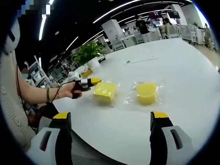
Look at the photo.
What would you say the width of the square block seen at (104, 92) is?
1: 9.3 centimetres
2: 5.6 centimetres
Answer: 1: 9.3 centimetres
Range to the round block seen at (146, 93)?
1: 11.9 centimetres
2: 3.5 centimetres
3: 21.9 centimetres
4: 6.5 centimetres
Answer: 3: 21.9 centimetres
